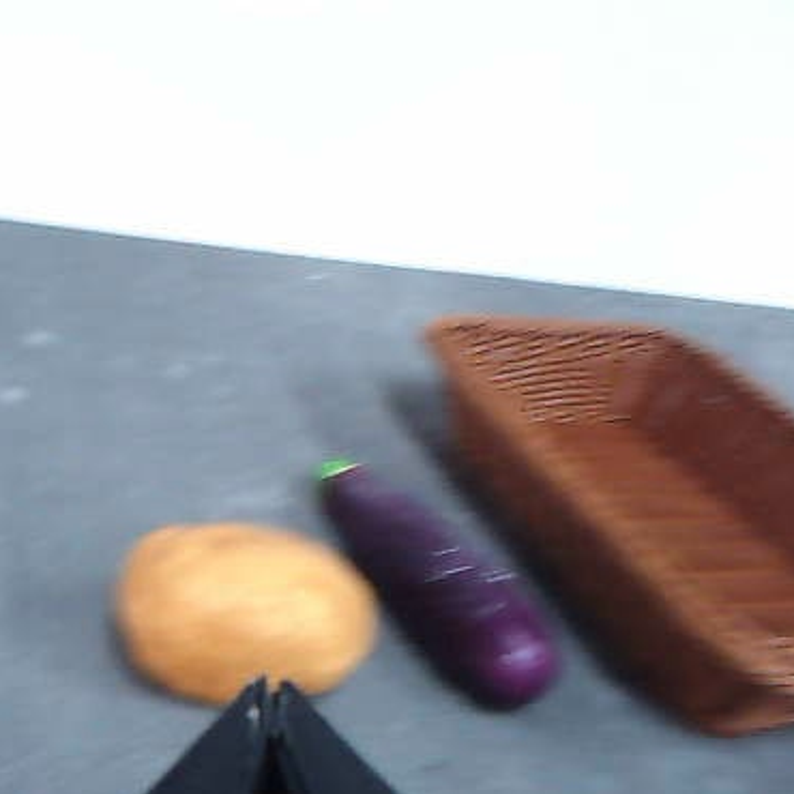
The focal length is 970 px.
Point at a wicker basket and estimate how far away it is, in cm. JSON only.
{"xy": [760, 578], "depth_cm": 48.5}
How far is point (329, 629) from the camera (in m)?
0.324
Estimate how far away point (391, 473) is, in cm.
50.8
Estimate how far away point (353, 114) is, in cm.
71.4
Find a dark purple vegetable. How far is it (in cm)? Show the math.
Position in the image: (464, 610)
Endpoints: (394, 610), (471, 548)
Span in pixels = √((471 - 394)² + (610 - 548)²) = 99 px
True span ≈ 4.0 cm
Depth = focal length × true span / span in pixels = 970 × 4.0 / 99 = 39.2 cm
